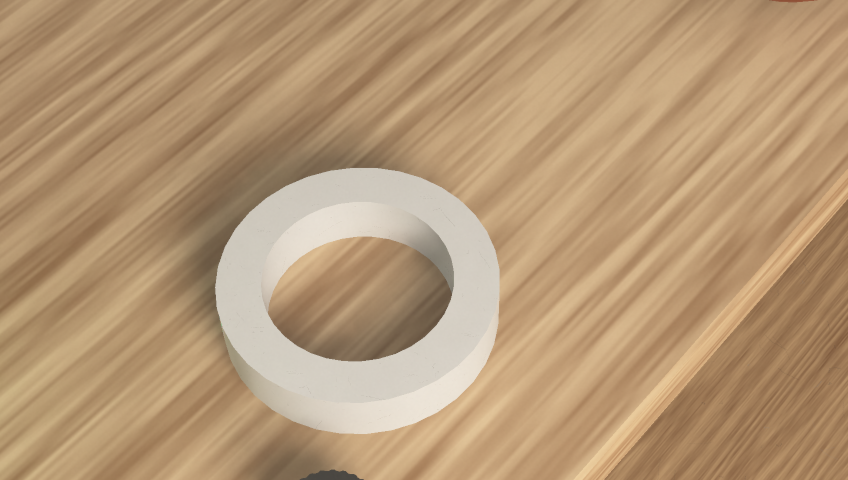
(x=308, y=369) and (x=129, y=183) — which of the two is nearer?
(x=308, y=369)

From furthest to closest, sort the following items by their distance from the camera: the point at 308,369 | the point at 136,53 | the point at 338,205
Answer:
the point at 136,53
the point at 338,205
the point at 308,369

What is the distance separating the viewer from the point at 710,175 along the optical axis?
625 millimetres

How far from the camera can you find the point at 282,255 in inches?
23.21

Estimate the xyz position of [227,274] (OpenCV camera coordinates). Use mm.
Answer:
(-78, 14, 570)

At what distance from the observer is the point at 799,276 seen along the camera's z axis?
136.2 cm

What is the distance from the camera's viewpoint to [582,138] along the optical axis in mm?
638

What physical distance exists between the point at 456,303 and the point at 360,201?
0.208ft

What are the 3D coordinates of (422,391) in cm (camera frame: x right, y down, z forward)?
(-0.1, 5.7, 54.0)

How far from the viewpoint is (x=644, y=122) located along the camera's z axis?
0.64 m

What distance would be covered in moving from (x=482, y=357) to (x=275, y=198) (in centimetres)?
10.8

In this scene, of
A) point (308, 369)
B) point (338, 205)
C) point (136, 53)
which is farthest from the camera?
point (136, 53)

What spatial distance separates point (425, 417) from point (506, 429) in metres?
0.03

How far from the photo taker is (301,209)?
0.59 metres

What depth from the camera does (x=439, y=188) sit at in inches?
23.34

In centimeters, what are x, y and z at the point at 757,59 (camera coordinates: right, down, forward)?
(15.3, -8.3, 66.4)

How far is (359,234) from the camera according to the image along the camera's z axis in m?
0.61

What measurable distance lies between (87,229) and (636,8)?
0.28 m

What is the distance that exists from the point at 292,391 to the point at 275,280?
0.07 meters

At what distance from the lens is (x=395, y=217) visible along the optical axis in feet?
1.95

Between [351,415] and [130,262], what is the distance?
12.7cm

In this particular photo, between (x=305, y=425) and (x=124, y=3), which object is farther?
(x=124, y=3)

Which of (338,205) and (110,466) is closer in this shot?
(110,466)
